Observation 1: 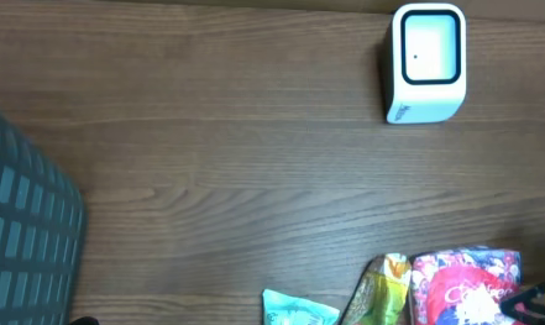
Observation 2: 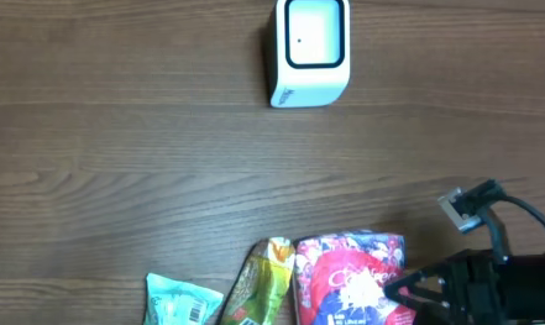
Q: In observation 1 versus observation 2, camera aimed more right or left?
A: left
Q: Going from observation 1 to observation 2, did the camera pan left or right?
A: right
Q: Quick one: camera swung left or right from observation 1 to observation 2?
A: right
